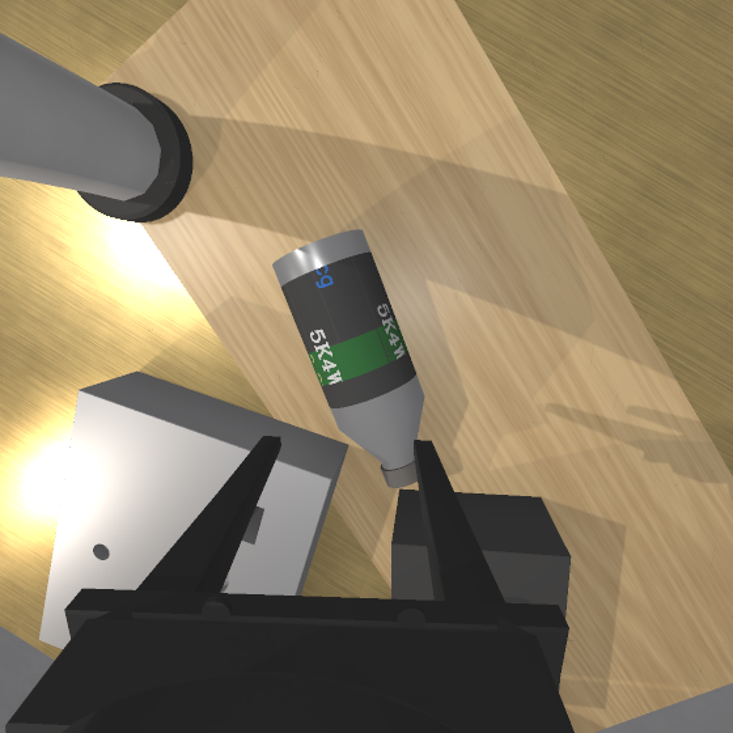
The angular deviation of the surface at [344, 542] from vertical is 90 deg.
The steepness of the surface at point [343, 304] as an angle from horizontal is 16 deg.
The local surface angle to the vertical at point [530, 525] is 0 deg.
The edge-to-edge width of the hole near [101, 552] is 1.3 cm.
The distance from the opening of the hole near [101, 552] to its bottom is 1.0 cm.
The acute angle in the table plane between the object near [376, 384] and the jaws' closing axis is 68 deg.
